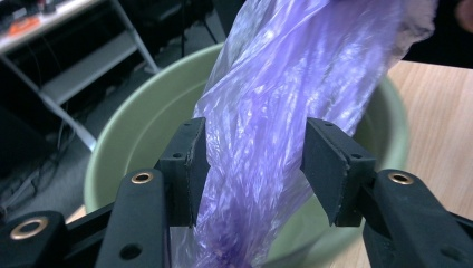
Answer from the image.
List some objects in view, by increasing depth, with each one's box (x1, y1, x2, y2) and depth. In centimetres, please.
- green bin: [85, 45, 408, 267]; 22.9 cm
- white metal desk: [0, 0, 160, 151]; 162.0 cm

